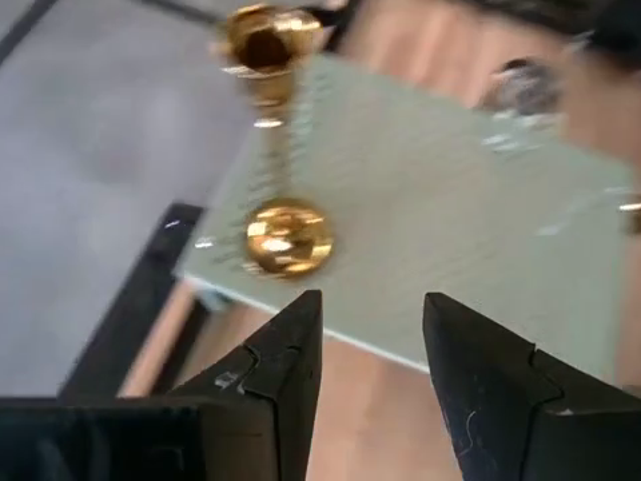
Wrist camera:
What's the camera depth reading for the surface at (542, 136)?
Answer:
370 millimetres
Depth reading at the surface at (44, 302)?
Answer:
1262 millimetres
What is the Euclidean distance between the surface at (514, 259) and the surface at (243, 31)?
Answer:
267 millimetres
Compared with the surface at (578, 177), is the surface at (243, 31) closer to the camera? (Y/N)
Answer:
Y
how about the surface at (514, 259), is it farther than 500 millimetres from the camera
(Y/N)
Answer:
N
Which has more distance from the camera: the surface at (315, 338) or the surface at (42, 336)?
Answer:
The surface at (42, 336)
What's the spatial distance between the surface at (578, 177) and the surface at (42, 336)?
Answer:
1366 millimetres
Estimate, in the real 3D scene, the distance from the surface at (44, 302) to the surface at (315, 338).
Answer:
1426 millimetres
